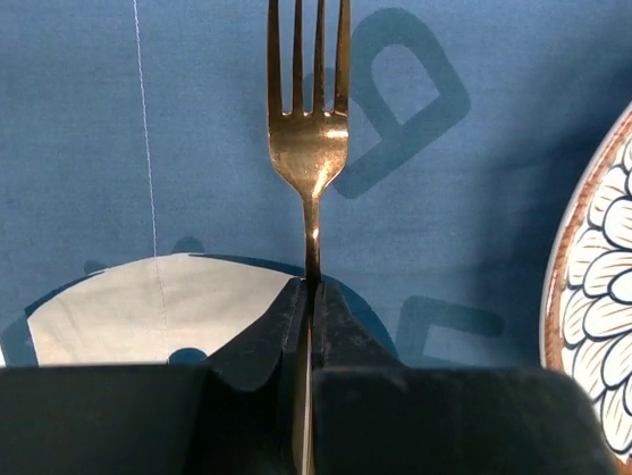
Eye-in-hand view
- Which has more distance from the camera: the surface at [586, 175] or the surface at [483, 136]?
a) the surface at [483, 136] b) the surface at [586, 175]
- a
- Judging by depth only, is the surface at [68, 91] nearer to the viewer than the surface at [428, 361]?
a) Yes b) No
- b
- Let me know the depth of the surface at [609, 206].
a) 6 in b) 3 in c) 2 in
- a
